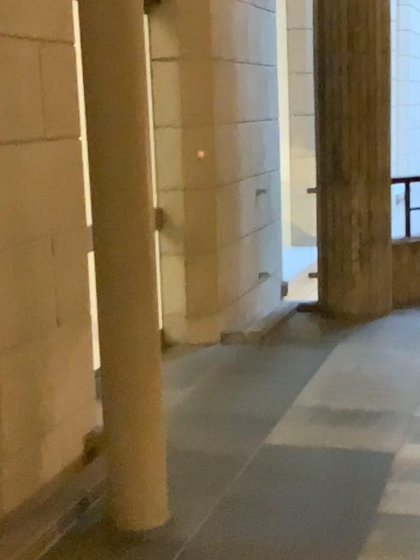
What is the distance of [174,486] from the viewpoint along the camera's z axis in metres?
4.00

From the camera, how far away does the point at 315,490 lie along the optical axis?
3.90 metres

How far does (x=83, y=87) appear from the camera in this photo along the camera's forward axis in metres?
3.46

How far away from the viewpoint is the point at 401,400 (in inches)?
194

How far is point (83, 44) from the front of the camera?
3434 millimetres

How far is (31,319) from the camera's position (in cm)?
402

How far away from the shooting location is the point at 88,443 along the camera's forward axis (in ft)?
14.4
